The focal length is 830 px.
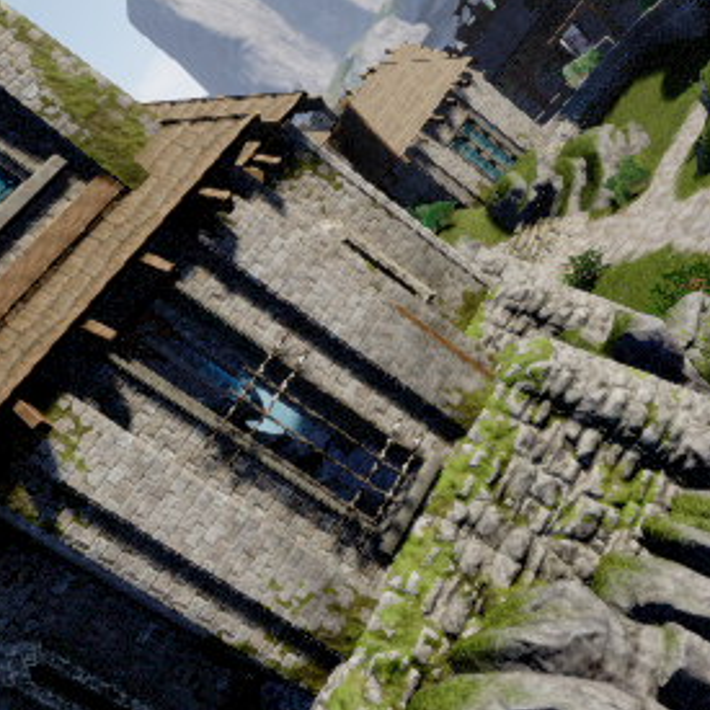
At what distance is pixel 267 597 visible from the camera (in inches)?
461

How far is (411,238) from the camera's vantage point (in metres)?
17.6

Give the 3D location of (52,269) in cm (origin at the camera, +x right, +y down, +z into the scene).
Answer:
(-407, -121, 1203)

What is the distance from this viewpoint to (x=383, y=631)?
39.0ft

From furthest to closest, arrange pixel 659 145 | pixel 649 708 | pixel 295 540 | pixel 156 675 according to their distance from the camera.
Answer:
pixel 659 145 > pixel 156 675 > pixel 295 540 > pixel 649 708

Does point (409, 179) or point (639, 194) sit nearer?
point (639, 194)

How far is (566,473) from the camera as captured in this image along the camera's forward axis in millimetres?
13095

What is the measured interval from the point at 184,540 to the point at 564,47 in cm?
5850

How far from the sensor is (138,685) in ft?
45.7

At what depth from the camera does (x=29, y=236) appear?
1207cm

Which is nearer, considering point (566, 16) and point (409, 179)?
point (409, 179)

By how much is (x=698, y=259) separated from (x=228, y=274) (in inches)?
514

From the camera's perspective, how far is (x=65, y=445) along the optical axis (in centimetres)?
1137

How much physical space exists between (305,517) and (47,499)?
341 centimetres

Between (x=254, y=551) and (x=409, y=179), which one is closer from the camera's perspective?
(x=254, y=551)

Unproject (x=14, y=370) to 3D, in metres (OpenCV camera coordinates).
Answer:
(-4.24, 0.16, 11.23)

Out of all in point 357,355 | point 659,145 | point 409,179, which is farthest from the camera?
point 409,179

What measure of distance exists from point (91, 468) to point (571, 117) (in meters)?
35.3

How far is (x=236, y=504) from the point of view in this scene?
11888mm

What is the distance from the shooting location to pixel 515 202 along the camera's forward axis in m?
32.2

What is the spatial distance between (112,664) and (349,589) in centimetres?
439

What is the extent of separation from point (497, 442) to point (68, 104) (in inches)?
327

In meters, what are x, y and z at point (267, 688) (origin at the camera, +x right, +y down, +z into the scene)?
(-1.36, 5.54, 14.41)
